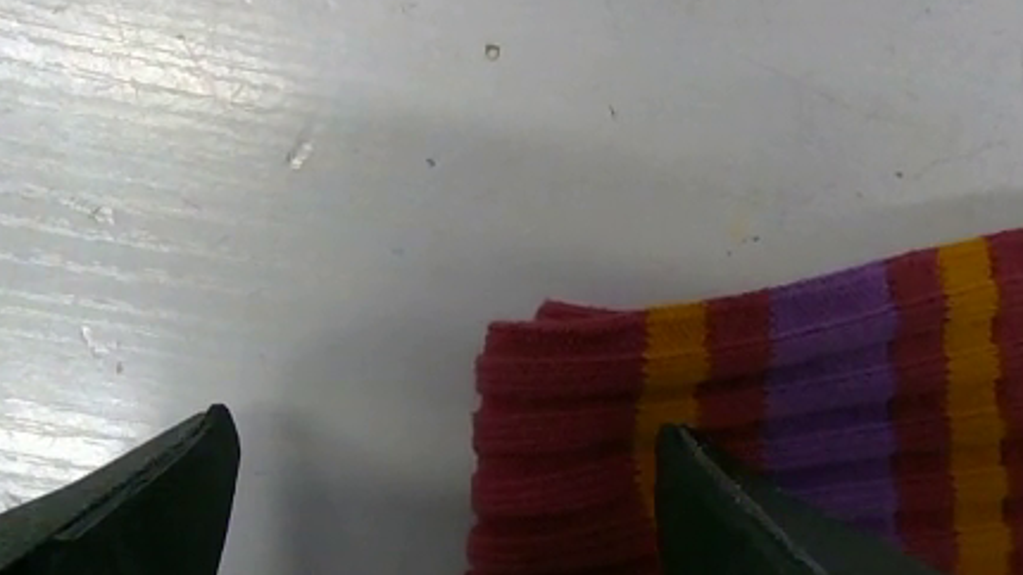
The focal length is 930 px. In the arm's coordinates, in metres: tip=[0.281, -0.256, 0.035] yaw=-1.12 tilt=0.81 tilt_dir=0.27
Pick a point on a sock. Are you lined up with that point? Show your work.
Sock: pixel (1014, 405)
Spot straight below the gripper: (423, 412)
Error right in the image: about 0.100 m
Error up in the image: about 0.004 m
Image right, in the arm's axes = (cos(yaw), sin(yaw)) = (cos(-1.12), sin(-1.12)) = (0.436, -0.900)
Image up, in the arm's axes = (-sin(yaw), cos(yaw)) = (0.900, 0.436)
Move = error right * image right + error up * image up = 0.100 * (0.436, -0.900) + 0.004 * (0.900, 0.436) = (0.047, -0.088) m
Goal = tip + move = (0.281, -0.256) + (0.047, -0.088) = (0.328, -0.344) m
Length of the move = sqrt(0.047^2 + (-0.088)^2) = 0.100 m
Lined up (within 0.02 m)? 0.100 >= 0.02, so no
